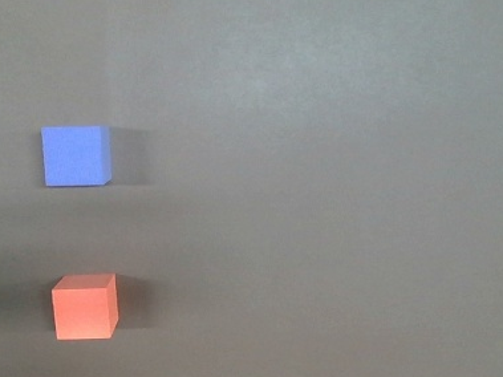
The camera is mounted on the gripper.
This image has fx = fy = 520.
With pixel x increasing to the right, is the image centre's x minus the orange block at (84, 298)'s x-coordinate negative or positive?
positive
To spot the orange block at (84, 298) near the end of an edge-to-edge sweep of the photo, should the sweep begin at the left or right edge?
right
Which border of the image, left or right, is farther from the blue block at (77, 151)?
right
If you crop this photo a little at a time from the top edge, which of the orange block at (84, 298) or the blue block at (77, 151) gets cut off first?
the blue block
